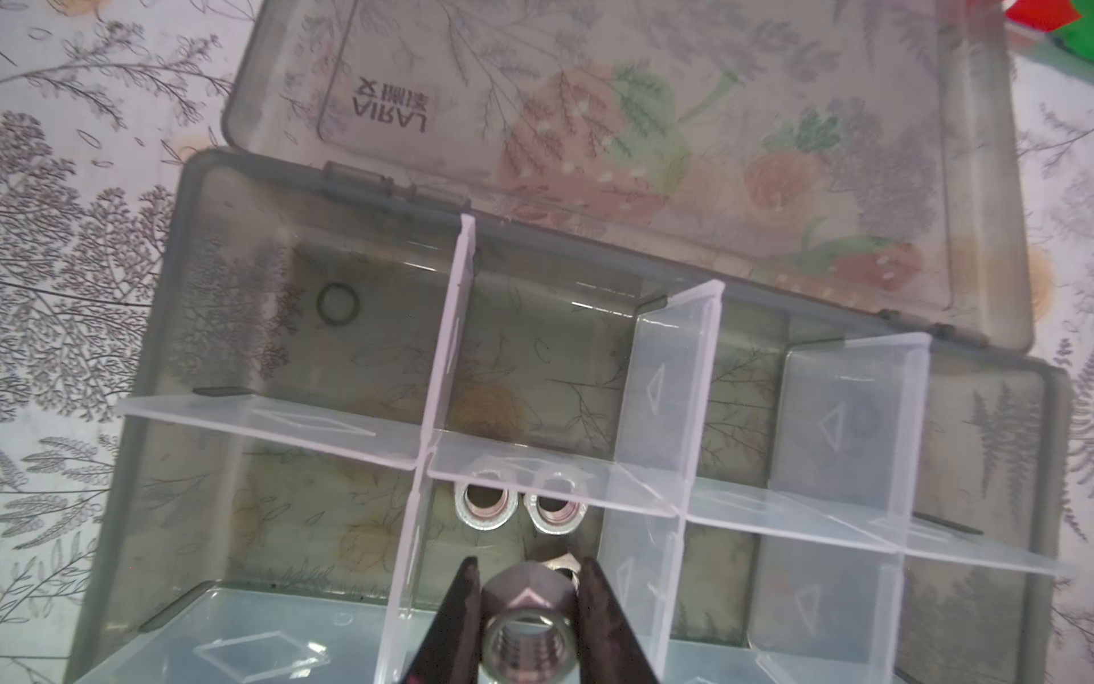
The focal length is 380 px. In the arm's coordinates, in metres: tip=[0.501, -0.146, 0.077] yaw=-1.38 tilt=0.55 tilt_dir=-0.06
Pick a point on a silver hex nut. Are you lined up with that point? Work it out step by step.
Silver hex nut: pixel (527, 616)
Spot straight below the gripper: (528, 580)
Gap right in the image ≈ -0.001 m
Gap up in the image ≈ -0.002 m
Image right, in the arm's axes = (cos(yaw), sin(yaw)) = (cos(-1.38), sin(-1.38)) = (0.190, -0.982)
Image up, in the arm's axes = (-sin(yaw), cos(yaw)) = (0.982, 0.190)
Move = gap right × image right + gap up × image up = -0.001 × (0.190, -0.982) + (-0.002) × (0.982, 0.190) = (-0.002, 0.001) m
New position = tip + move = (0.501, -0.146) + (-0.002, 0.001) = (0.499, -0.145) m
Distance to move = √((-0.002)² + 0.001²) = 0.002 m
Lined up (within 0.02 m)? 0.002 < 0.02, so yes
